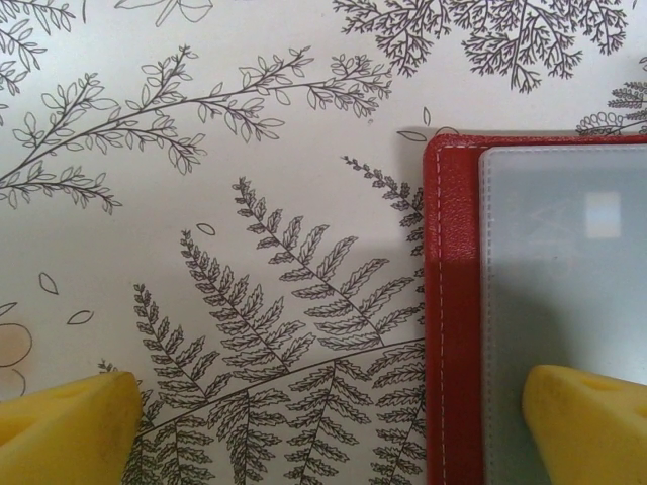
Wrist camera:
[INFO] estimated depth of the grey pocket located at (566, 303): 9.5 cm
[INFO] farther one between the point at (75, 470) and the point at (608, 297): The point at (608, 297)
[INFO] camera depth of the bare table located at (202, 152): 10.4 cm
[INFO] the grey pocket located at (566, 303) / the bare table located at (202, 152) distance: 10.0 cm
